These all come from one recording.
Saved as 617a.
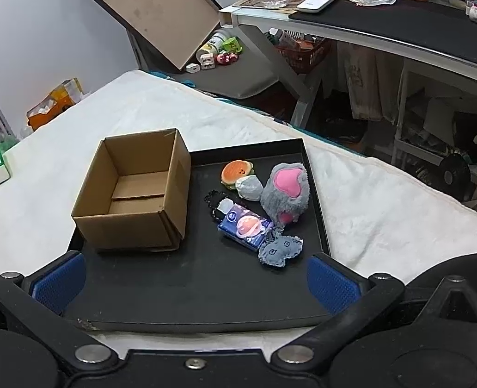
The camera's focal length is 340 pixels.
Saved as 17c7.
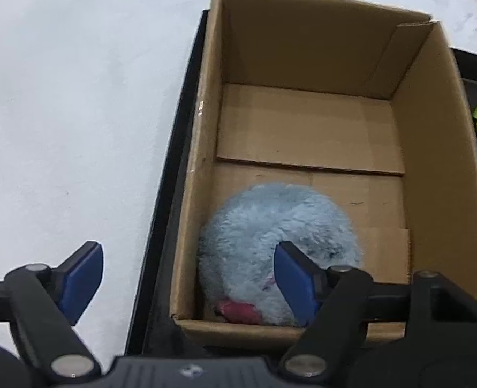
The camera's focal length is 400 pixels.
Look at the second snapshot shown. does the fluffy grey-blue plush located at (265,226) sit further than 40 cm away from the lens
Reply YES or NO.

NO.

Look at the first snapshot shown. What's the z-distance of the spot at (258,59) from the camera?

That's 104.4 cm.

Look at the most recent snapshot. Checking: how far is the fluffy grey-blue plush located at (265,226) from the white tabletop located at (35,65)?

The distance is about 28.6 cm.

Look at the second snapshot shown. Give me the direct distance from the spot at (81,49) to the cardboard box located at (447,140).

Approximately 31.7 cm.

